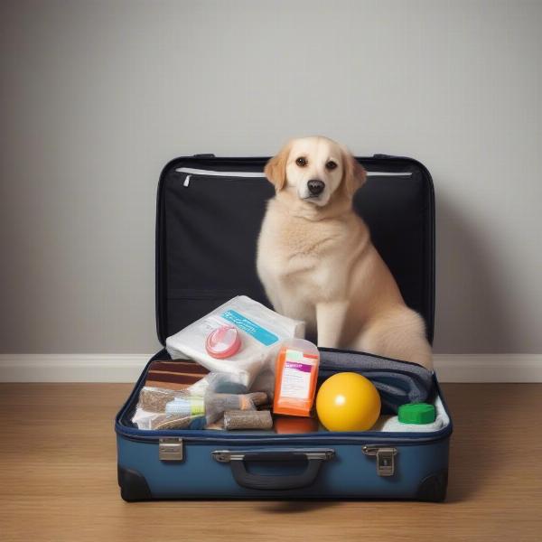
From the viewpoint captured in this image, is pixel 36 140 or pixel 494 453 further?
pixel 36 140

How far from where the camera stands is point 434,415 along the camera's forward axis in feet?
4.41

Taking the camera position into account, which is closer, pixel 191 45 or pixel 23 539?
pixel 23 539

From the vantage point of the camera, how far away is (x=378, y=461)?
1.26 metres

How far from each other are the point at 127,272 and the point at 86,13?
631 millimetres

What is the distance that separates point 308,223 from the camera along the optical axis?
5.27 feet

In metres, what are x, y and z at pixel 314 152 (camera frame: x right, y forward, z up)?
(0.09, 1.56, 0.24)

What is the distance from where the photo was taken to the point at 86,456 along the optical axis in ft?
4.99

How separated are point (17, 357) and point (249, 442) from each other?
38.2 inches

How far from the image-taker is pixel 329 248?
5.28ft

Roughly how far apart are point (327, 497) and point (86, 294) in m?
0.94

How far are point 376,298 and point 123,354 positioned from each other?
28.1 inches

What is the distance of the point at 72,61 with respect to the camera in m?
1.88

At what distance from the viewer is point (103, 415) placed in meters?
1.76

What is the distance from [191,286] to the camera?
1.75m

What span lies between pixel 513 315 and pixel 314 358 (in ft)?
2.57

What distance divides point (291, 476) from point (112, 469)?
1.30 feet

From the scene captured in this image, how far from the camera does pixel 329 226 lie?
5.29ft

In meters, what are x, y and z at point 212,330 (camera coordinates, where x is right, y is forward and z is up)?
(-0.11, 1.54, -0.12)

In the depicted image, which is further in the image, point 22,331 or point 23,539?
point 22,331

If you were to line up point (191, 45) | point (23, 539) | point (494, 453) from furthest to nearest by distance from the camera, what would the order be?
point (191, 45) → point (494, 453) → point (23, 539)

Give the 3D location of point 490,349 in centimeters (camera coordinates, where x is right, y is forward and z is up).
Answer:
(56, 200, -20)

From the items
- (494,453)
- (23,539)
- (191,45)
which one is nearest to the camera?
(23,539)
